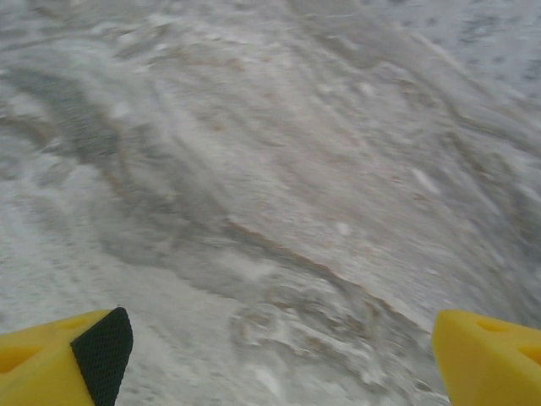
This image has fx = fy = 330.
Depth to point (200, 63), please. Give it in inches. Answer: Around 10.8 inches.
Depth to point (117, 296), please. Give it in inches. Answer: Around 6.8 inches.
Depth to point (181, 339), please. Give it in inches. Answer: Around 6.9 inches.
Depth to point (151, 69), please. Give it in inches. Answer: Around 9.9 inches.
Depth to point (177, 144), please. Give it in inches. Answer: Around 9.1 inches.
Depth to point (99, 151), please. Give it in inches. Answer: Around 8.1 inches.
